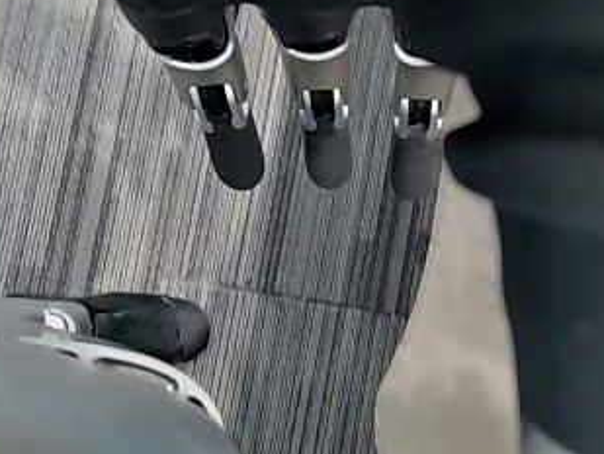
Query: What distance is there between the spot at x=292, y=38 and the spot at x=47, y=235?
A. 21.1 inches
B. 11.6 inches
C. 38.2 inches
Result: A
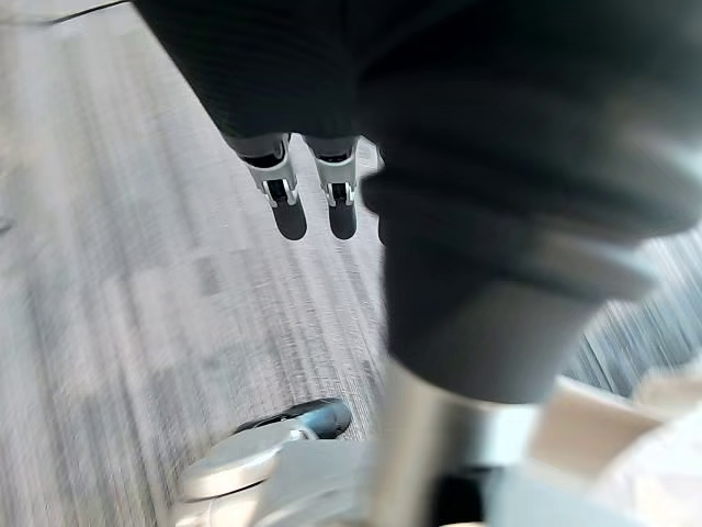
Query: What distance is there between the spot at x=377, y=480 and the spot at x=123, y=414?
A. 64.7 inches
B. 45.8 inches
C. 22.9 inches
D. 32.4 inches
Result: C
